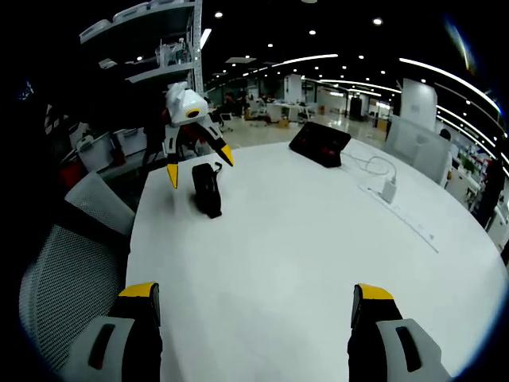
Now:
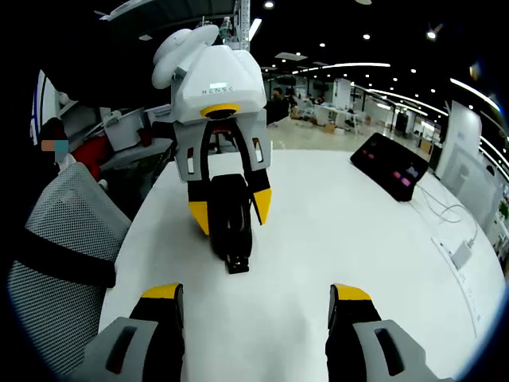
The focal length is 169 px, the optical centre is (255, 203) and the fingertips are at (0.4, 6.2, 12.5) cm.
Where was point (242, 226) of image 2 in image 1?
[213, 188]
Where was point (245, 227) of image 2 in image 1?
[215, 190]
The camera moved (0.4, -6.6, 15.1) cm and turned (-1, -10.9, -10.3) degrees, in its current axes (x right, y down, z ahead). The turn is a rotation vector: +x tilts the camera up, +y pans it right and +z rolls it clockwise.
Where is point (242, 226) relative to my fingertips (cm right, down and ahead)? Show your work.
Match in image 1: (213, 188)
Lens distortion: small
Corrected for the turn = (213, 188) rotated by (1, 10.9, 10.3) degrees = (249, 181)
Shift in y = 181 - 226 = -45 px
Pixels from centre = 181 - 203 = -22 px
Depth = (focal length * move down - pixels from centre * move ahead) / shift = (169 * (-6.6) - (-22) * 15.1) / (-45) = (-1115.4 - (-332.2)) / (-45) = -783.2 / (-45) = 17.4 cm
Right of the camera = (x - centre x) * depth / focal length = (242 - 255) * 17.4 / 169 = -1.3 cm
Down from the camera = (y - centre y) * depth / focal length = (226 - 203) * 17.4 / 169 = 2.4 cm
From the fingertips = (right, down, depth) - fingertips = (-1.3, 2.4, 17.4) - (0.4, 6.2, 12.5) = (-1.7, -3.8, 4.9) cm
Between the fingers? no
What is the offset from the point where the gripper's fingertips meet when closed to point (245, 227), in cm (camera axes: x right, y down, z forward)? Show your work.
Match in image 1: (215, 190)
Lens distortion: small
Corrected for the turn = (215, 190) rotated by (1, 10.9, 10.3) degrees = (251, 183)
Shift in y = 183 - 227 = -44 px
Pixels from centre = 183 - 203 = -20 px
Depth = (focal length * move down - pixels from centre * move ahead) / shift = (169 * (-6.6) - (-20) * 15.1) / (-44) = (-1115.4 - (-302)) / (-44) = -813.4 / (-44) = 18.5 cm
Right of the camera = (x - centre x) * depth / focal length = (245 - 255) * 18.5 / 169 = -1.1 cm
Down from the camera = (y - centre y) * depth / focal length = (227 - 203) * 18.5 / 169 = 2.6 cm
From the fingertips = (right, down, depth) - fingertips = (-1.1, 2.6, 18.5) - (0.4, 6.2, 12.5) = (-1.5, -3.6, 6.0) cm
Between the fingers? no
